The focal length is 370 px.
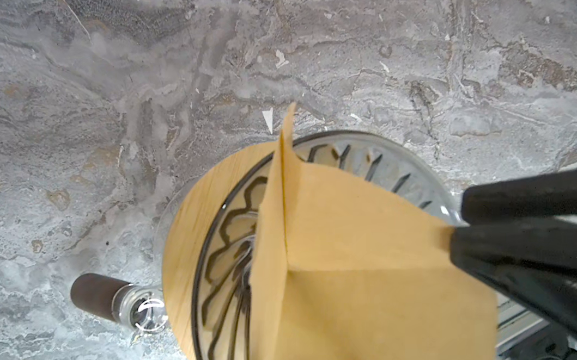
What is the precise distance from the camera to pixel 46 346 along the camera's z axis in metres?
0.235

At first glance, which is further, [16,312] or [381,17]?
[381,17]

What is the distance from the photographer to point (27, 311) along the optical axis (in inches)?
9.14

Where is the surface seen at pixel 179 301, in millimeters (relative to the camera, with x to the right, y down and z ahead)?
(-50, 51, 157)

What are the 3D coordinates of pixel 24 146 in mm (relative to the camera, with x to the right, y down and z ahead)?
(-183, -22, 239)

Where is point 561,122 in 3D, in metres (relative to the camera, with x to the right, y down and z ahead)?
(0.301, -0.058, 0.445)

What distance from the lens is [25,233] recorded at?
0.235 meters

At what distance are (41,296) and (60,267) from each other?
0.022 metres

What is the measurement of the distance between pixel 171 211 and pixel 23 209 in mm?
101

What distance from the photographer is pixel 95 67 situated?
0.259 meters

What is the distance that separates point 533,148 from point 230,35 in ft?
1.127

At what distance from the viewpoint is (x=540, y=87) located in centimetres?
43.5

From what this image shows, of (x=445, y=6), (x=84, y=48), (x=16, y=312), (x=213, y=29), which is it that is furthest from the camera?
(x=445, y=6)

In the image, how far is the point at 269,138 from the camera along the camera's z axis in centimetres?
30.9

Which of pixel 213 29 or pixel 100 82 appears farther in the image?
pixel 213 29

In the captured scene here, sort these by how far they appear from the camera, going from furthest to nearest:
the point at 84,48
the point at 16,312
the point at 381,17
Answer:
the point at 381,17, the point at 84,48, the point at 16,312

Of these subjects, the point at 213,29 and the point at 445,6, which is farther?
the point at 445,6

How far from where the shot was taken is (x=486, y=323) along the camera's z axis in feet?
0.419

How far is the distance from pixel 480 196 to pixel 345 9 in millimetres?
267

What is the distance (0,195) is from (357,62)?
0.301m

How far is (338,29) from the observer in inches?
13.39

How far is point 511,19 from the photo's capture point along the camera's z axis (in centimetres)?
42.3

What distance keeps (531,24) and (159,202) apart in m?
0.430
